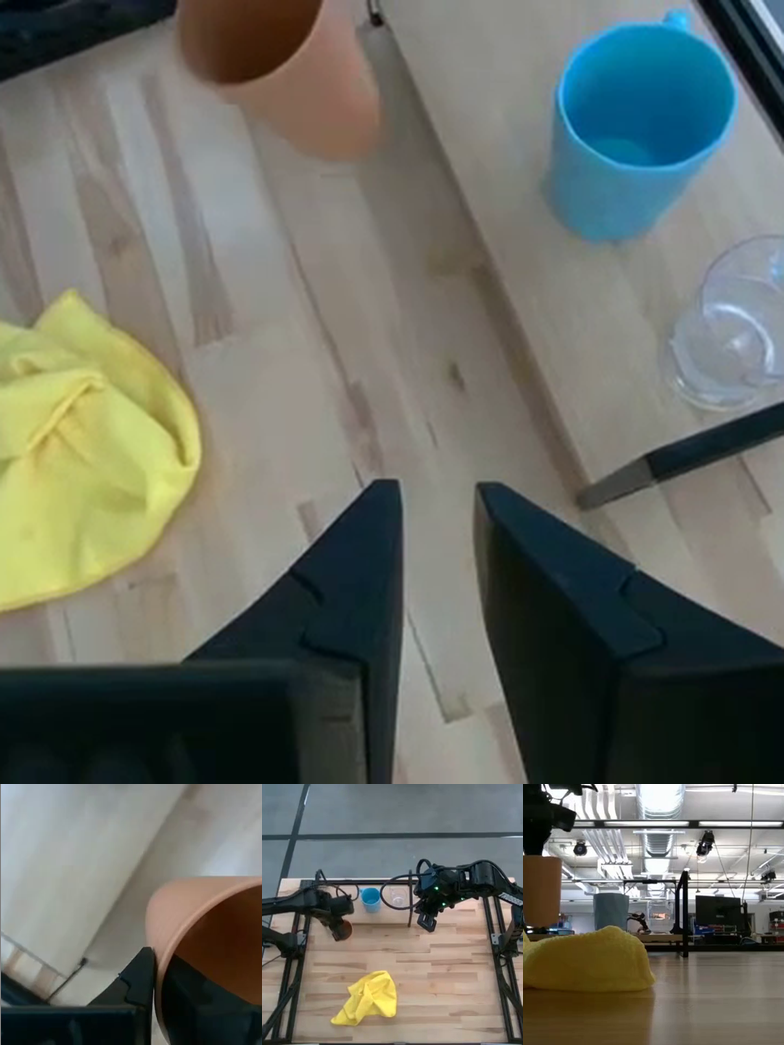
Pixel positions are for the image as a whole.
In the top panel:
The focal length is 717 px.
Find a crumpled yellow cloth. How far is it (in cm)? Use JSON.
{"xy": [31, 445], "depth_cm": 46.3}
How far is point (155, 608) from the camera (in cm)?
45.4
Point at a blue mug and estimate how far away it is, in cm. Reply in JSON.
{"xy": [639, 127], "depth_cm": 43.1}
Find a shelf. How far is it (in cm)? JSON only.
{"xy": [567, 327], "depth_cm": 42.8}
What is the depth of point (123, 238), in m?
0.524
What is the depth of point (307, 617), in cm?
6.6
